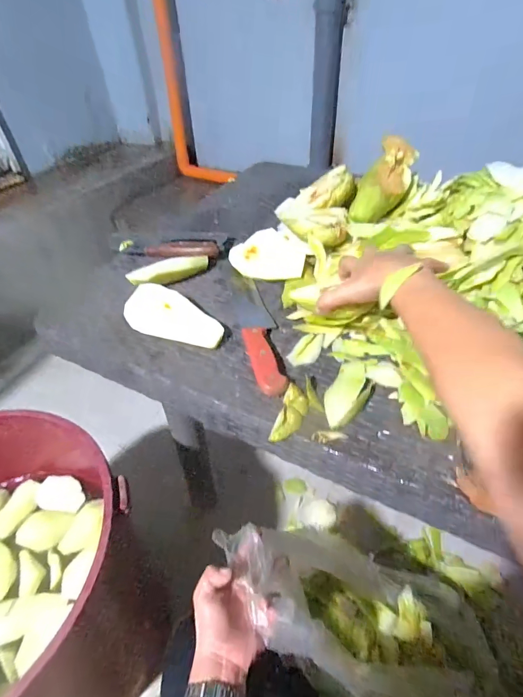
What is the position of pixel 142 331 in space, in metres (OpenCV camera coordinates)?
(-0.155, -0.022, 0.480)

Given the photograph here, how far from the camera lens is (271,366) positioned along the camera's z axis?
42.1 cm

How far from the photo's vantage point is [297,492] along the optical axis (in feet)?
3.355

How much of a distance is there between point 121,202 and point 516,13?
150.0 cm

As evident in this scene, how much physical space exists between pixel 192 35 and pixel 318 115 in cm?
62.2

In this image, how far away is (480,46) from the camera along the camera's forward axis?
1.109m

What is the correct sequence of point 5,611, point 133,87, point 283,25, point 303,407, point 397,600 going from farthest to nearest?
point 133,87, point 283,25, point 397,600, point 5,611, point 303,407

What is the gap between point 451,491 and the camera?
333 mm

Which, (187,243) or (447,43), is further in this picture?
(447,43)

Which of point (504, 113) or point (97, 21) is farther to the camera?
point (97, 21)

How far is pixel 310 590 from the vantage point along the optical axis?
65.1 cm

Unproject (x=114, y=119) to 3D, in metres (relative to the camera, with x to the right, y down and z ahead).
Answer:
(-0.719, -1.121, 1.800)

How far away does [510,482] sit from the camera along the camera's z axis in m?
0.219

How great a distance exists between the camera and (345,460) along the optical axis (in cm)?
36.4

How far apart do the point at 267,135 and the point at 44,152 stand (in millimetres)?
1024

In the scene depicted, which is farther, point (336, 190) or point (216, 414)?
point (336, 190)

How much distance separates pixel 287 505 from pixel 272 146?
161.1cm

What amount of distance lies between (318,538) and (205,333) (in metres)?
0.463

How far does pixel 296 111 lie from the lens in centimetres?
168.7

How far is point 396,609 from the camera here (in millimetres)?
629

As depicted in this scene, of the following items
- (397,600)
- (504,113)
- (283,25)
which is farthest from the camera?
(283,25)

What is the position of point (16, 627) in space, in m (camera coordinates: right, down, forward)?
(-0.372, 0.423, 0.558)

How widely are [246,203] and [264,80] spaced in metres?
1.224
